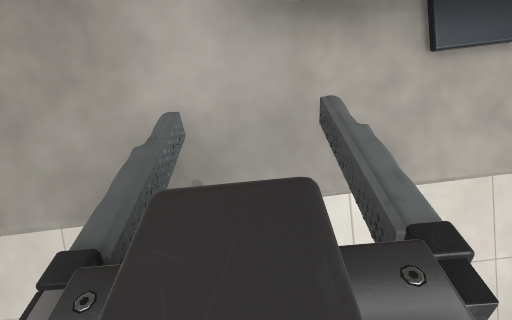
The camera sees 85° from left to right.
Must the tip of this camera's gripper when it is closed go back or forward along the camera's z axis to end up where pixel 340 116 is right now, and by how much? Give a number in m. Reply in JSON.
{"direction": "back", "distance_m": 0.030}

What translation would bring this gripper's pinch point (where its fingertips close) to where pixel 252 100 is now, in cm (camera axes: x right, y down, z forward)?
(0.1, -2.1, 5.2)

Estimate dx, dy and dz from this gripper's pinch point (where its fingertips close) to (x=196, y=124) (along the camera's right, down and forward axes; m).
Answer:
(-0.043, -0.002, 0.053)

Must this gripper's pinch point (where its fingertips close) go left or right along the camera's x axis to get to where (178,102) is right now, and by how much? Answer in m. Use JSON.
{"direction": "left", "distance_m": 0.057}

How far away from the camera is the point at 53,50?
213 mm

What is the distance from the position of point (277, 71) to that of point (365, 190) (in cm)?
14.3

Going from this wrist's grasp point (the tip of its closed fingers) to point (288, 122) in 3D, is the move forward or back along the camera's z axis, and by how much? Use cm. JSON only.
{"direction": "forward", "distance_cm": 5.4}

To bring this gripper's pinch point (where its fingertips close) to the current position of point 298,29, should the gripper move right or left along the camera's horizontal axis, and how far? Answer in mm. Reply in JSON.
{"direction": "right", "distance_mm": 36}

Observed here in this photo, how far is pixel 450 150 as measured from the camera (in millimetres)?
225

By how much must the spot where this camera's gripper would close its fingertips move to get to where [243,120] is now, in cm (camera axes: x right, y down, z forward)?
(-0.7, -0.5, 5.3)

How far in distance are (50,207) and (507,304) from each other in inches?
67.54

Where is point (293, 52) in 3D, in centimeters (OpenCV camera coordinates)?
(2.9, -8.2, 21.6)

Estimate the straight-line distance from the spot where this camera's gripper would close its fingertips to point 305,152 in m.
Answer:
0.07

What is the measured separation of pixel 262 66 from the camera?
21.6cm

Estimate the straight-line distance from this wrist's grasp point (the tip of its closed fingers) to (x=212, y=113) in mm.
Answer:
62

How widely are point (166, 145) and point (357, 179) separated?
0.09 metres

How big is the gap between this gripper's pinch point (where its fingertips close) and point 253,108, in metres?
0.05

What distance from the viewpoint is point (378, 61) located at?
0.22m

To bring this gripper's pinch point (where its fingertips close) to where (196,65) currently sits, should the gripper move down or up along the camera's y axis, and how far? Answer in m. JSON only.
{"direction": "up", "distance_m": 0.047}

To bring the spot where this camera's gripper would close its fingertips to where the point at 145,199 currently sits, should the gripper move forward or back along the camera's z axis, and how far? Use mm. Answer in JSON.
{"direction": "back", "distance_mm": 61}
